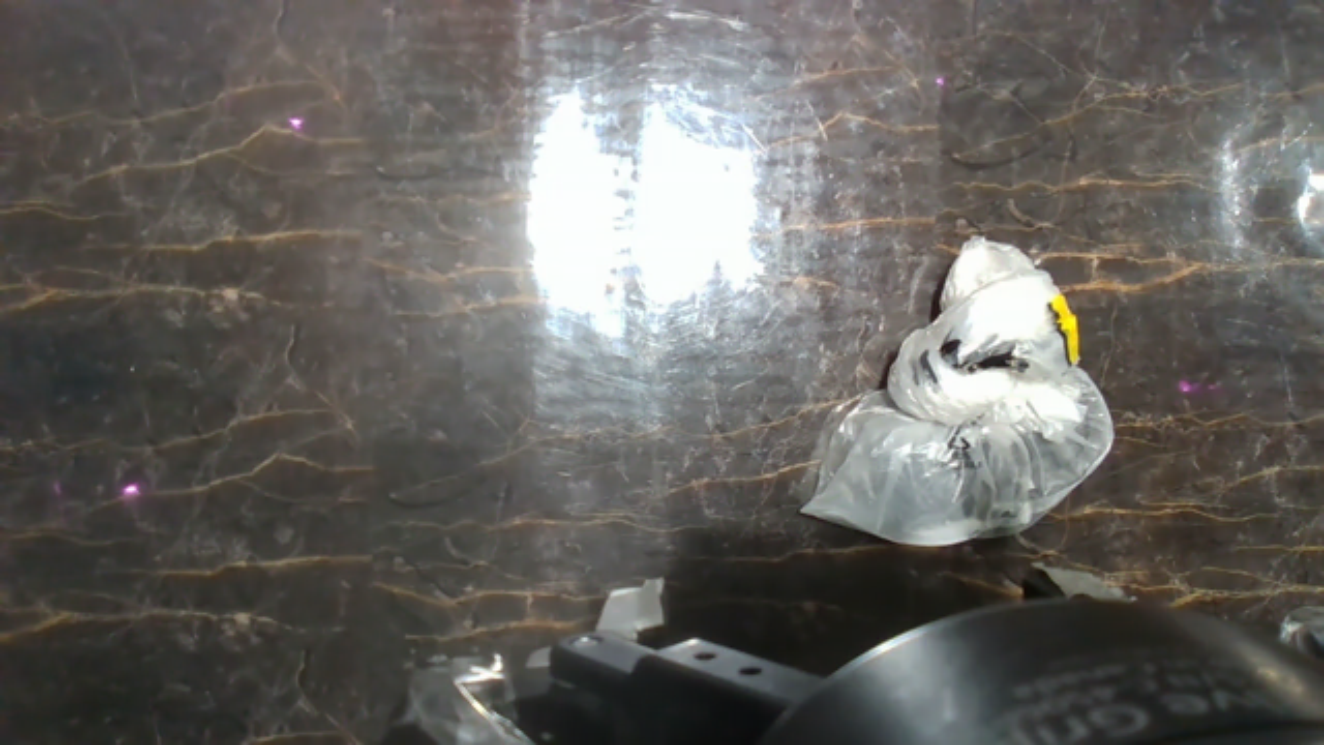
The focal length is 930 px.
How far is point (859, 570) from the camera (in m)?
0.424
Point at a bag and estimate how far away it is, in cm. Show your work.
Location: (969, 404)
Edge pixels: (890, 541), (1068, 305)
Size in the image = sqrt((1068 - 890)^2 + (541 - 305)^2) = 296 px
Actual size: about 12.0 cm
Depth = focal length * actual size / size in the image = 930 * 12.0 / 296 = 37.7 cm
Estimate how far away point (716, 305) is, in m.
0.422
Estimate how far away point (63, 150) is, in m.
0.417
